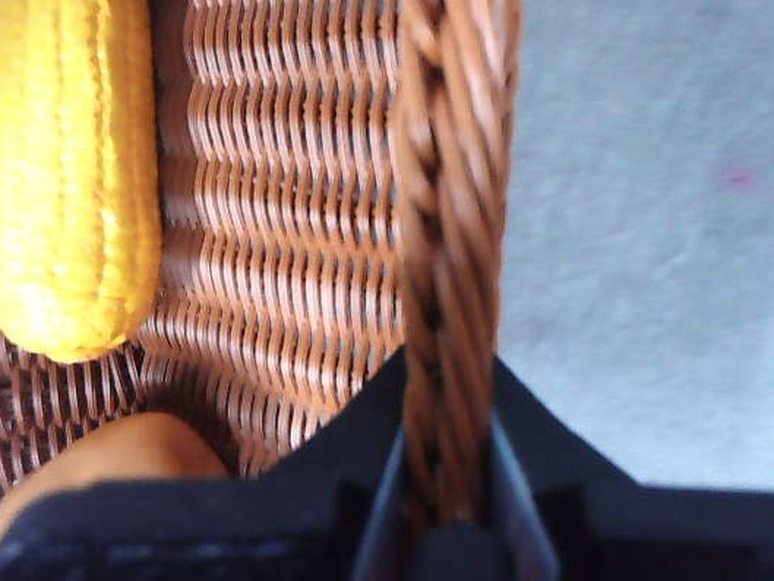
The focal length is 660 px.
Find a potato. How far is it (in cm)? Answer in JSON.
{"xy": [103, 463], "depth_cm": 20.1}
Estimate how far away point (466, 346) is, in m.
0.094
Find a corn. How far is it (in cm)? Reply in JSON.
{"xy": [63, 120], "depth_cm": 18.9}
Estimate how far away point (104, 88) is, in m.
0.195
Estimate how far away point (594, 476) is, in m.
0.082
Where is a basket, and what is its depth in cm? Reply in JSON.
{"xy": [448, 142], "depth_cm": 9.0}
